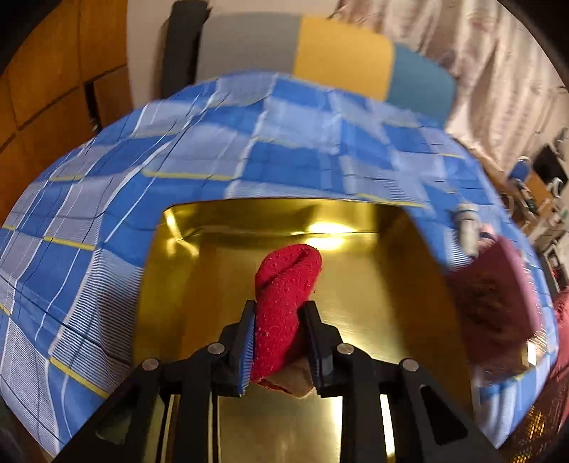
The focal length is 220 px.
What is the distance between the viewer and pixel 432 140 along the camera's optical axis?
515 mm

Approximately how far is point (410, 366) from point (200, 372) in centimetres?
7.5

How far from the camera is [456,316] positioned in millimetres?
156

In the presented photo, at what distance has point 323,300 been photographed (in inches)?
8.17

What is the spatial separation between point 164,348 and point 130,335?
0.130 ft

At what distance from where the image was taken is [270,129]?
1.345 ft

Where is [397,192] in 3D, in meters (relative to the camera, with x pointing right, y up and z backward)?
(0.197, 0.094, -0.319)

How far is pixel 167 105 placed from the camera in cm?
43.7

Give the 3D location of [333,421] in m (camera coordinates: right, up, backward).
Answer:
(0.046, -0.147, -0.141)

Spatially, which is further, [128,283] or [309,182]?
[309,182]

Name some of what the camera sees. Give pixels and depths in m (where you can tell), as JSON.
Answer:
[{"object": "blue checked bedspread", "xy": [213, 142], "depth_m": 0.353}, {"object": "shiny gold tray", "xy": [373, 321], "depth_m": 0.199}, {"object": "red fuzzy sock", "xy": [285, 292], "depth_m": 0.114}, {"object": "coloured headboard", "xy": [341, 57]}]

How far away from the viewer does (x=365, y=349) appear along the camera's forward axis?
0.18m

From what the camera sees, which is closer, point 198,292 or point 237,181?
point 198,292

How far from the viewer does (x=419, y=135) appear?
540 mm

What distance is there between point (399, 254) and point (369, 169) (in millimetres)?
178

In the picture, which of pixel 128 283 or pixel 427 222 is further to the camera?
pixel 427 222

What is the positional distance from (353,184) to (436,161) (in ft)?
1.33

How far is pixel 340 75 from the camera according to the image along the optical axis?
24.28 inches
